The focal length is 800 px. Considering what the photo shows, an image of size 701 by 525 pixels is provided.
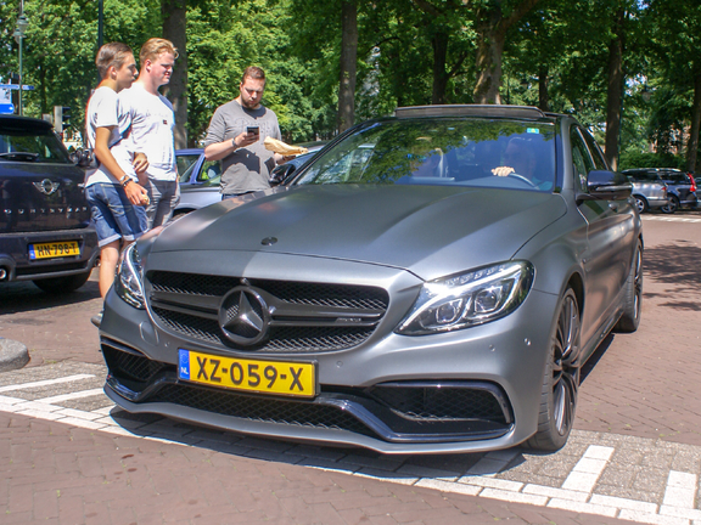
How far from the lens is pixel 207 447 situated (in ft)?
11.5

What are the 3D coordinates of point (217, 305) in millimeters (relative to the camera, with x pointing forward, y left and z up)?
(3184, 532, -173)

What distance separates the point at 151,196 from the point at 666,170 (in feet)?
93.5

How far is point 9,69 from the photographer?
38.8 m

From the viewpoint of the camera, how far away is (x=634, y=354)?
18.9ft

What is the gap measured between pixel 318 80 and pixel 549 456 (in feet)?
106

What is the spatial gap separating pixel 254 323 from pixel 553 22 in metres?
27.0

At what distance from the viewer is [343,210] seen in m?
3.61

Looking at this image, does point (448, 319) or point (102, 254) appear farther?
point (102, 254)

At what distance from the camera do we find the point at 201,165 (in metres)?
10.5

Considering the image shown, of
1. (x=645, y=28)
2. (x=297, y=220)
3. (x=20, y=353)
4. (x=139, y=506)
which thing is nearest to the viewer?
(x=139, y=506)

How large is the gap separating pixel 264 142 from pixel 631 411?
3.38 meters

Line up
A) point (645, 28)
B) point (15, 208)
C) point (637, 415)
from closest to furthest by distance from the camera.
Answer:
1. point (637, 415)
2. point (15, 208)
3. point (645, 28)

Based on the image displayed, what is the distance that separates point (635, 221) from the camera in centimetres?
616

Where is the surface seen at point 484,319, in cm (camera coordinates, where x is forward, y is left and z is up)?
(297, -50, -21)

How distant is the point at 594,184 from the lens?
4.32 m

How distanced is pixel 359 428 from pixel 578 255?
1.45 metres

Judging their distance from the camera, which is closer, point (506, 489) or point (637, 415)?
point (506, 489)

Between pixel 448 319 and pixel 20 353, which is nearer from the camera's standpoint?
pixel 448 319

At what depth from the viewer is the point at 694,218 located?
85.0ft

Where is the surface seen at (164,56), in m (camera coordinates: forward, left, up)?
(5.54, 1.29, 1.43)

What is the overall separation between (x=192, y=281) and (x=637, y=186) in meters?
27.2

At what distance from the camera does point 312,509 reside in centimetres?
289
